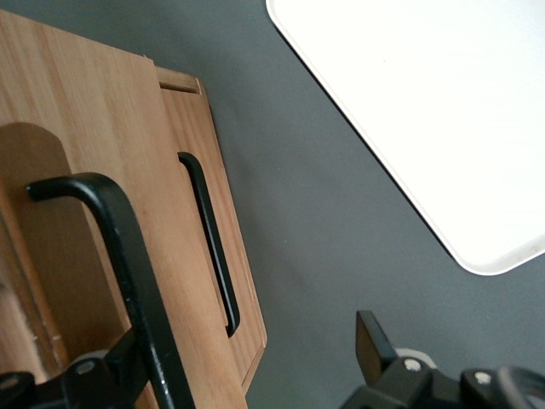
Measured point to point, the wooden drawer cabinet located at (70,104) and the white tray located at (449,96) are 12.5 inches apart.
